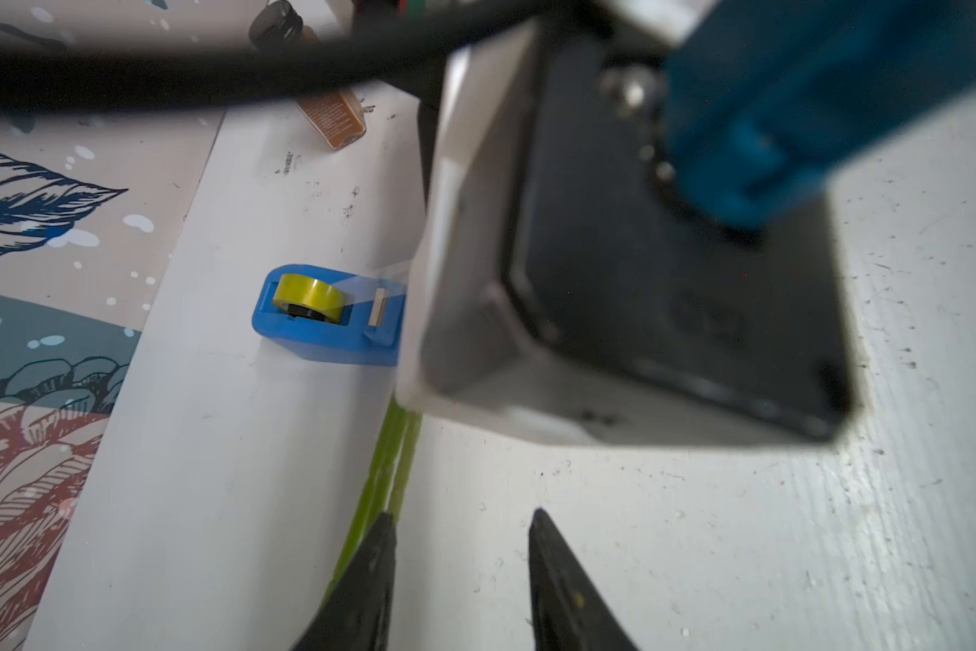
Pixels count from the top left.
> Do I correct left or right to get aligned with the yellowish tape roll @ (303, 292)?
Left.
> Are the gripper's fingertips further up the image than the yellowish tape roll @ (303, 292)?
No.
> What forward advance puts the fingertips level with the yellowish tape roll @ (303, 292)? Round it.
16 centimetres.
